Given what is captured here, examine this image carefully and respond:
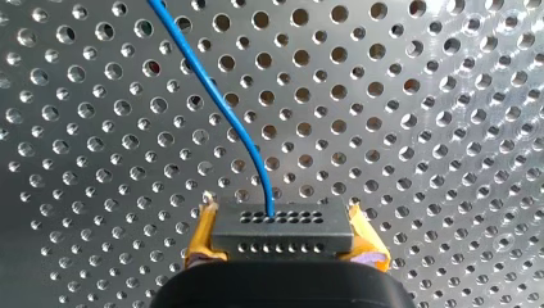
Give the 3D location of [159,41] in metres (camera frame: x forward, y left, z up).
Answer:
(0.202, 0.059, 0.064)

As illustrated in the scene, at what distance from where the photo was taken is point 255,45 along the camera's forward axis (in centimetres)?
20.4

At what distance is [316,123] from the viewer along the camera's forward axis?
8.75 inches

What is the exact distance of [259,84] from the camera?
21.2 centimetres

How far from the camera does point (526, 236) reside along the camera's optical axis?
0.259m

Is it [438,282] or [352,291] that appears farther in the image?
[438,282]

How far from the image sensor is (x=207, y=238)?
0.116m

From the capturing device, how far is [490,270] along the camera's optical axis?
0.269 metres

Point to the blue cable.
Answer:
(220, 99)

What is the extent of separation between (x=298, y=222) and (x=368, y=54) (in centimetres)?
13.1

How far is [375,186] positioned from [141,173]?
14.5 centimetres

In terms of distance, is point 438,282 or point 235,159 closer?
point 235,159

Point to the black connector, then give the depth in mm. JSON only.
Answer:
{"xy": [282, 227], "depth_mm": 111}

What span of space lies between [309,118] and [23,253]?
0.204m

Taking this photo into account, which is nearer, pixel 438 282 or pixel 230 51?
pixel 230 51

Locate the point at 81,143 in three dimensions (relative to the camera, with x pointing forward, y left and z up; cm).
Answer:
(22.3, 11.0, 1.3)

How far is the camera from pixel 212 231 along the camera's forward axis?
4.39 inches

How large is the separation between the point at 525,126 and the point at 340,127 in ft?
0.364

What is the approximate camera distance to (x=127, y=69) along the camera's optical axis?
20.7 centimetres
